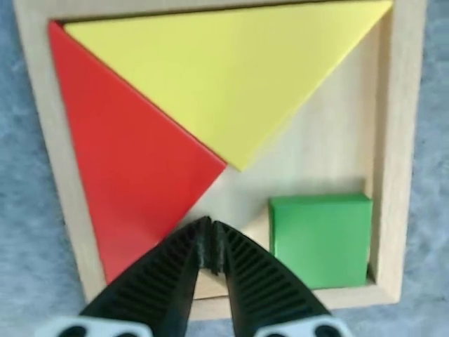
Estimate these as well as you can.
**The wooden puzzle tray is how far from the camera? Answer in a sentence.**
The wooden puzzle tray appears at a camera distance of 11.1 centimeters.

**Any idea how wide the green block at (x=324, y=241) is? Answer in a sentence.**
The green block at (x=324, y=241) has a width of 3.5 centimeters.

